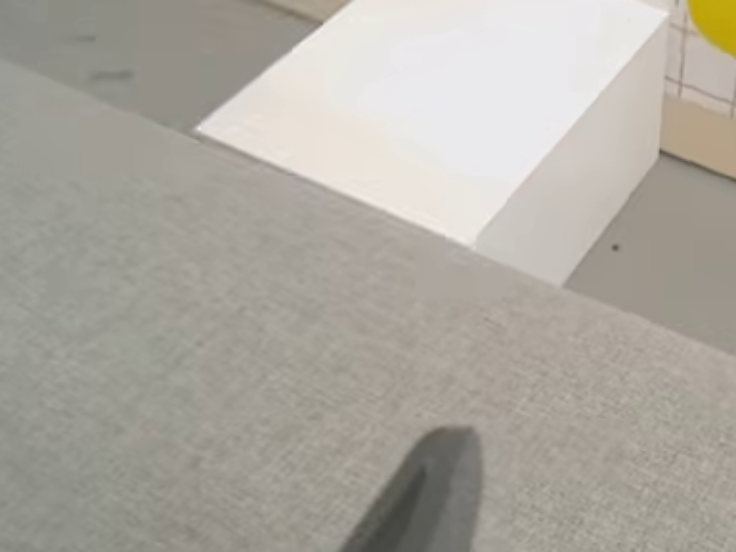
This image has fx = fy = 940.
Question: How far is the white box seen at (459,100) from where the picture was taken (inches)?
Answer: The white box seen at (459,100) sits about 25.9 in away.

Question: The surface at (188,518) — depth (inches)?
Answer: It's 9.5 in away.

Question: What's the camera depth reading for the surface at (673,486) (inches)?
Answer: Approximately 8.8 in.

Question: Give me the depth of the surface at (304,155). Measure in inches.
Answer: About 25.5 in from the camera.

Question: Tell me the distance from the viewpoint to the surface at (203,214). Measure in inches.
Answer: That's 12.6 in.

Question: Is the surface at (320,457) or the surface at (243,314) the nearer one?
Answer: The surface at (320,457) is nearer.

